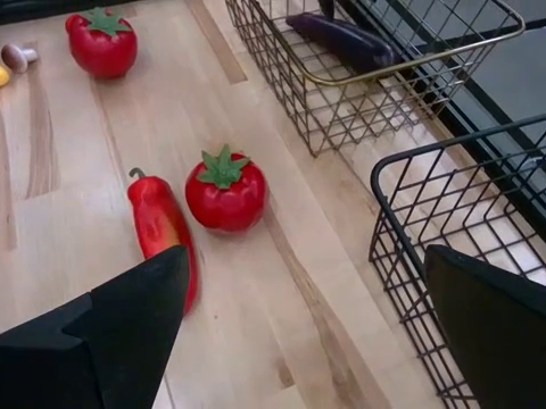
Out of the surface at (506, 222) and the tomato at (226, 190), the one further from the camera is the surface at (506, 222).
The surface at (222, 376) has a depth from the camera of 27.6 cm.
Of the surface at (81, 83) and the surface at (530, 333), the one sitting further away is the surface at (81, 83).
The scene depth at the surface at (470, 259) is 9.6 cm.
The surface at (529, 50) has a depth from the camera of 194.2 cm.
The z-distance from the camera to the surface at (276, 148) is 39.0 cm.
The real-world distance between the surface at (506, 222) and the tomato at (226, 190) is approximately 27.5 cm.
